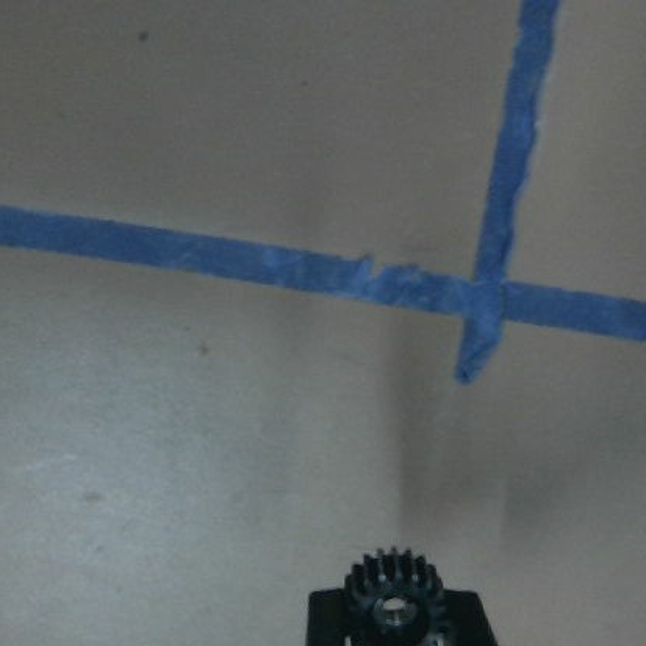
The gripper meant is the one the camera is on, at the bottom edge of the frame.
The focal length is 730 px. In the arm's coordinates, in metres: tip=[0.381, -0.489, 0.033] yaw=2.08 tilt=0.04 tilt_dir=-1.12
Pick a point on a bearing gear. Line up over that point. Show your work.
Bearing gear: at (387, 604)
Where the gripper would land: (392, 637)
Error right in the image ≈ -0.001 m
Error up in the image ≈ 0.009 m
Image right, in the arm's axes = (cos(yaw), sin(yaw)) = (cos(2.08), sin(2.08)) = (-0.487, 0.873)
Image up, in the arm's axes = (-sin(yaw), cos(yaw)) = (-0.873, -0.487)
Move = error right × image right + error up × image up = -0.001 × (-0.487, 0.873) + 0.009 × (-0.873, -0.487) = (-0.007, -0.005) m
New position = tip + move = (0.381, -0.489) + (-0.007, -0.005) = (0.374, -0.494) m
Distance to move = √((-0.007)² + (-0.005)²) = 0.009 m
Lined up before the move (within 0.02 m)? 0.009 < 0.02, so yes
